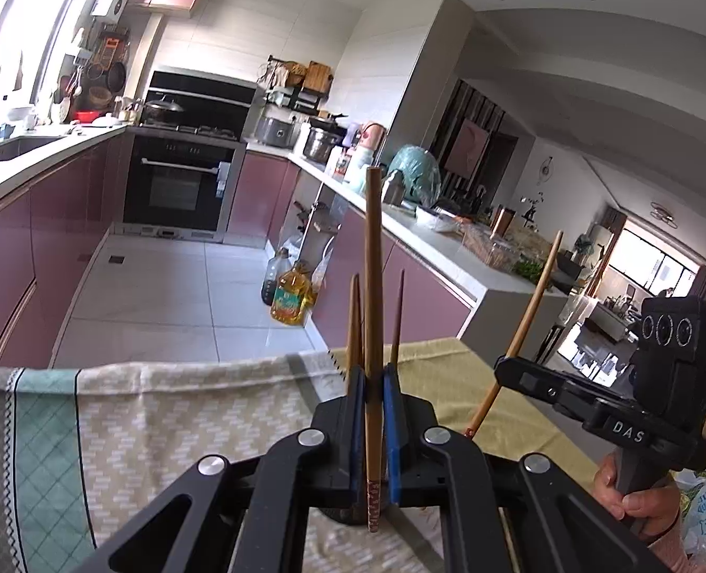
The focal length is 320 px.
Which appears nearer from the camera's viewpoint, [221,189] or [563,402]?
[563,402]

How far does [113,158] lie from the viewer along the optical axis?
1.573m

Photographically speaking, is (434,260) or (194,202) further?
(194,202)

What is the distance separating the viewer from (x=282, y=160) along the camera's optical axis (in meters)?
2.243

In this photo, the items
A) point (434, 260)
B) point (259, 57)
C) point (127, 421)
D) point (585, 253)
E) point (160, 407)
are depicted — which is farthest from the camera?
point (585, 253)

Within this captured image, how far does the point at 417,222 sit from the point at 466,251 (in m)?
0.237

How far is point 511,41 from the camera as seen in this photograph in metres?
1.878

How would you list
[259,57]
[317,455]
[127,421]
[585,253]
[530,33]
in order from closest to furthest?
[317,455] < [127,421] < [530,33] < [259,57] < [585,253]

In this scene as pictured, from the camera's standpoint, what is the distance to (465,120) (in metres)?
3.265

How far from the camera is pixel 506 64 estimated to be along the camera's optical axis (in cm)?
212.2

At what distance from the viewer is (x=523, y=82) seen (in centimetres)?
237.2

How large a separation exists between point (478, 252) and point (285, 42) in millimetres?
2464

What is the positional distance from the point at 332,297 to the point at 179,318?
813mm

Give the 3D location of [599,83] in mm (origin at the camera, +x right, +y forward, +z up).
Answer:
(1703, 1428, 1448)

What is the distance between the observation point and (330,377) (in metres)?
0.429

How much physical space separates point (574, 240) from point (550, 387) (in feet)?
21.406

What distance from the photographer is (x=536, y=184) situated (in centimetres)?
418.5

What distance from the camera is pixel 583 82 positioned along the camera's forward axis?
157.2 cm

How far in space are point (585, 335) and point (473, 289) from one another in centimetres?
415.7

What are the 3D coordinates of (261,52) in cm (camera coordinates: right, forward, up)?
(-79.3, 211.7, 195.8)

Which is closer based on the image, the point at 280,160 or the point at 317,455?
the point at 317,455

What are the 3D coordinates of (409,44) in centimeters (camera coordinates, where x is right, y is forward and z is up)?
(33.2, 159.8, 152.2)

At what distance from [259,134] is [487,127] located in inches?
112.34
